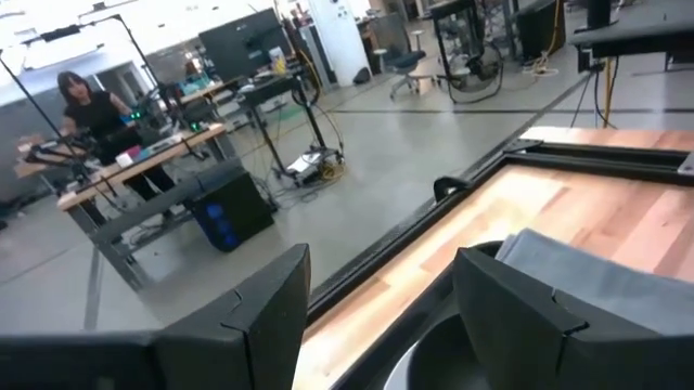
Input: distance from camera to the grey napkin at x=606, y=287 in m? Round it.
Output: About 0.4m
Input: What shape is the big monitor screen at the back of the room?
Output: Rectangular
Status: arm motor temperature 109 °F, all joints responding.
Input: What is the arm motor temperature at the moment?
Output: 109 °F
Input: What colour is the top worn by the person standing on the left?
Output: The person's top is black.
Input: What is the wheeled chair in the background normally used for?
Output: Sitting on
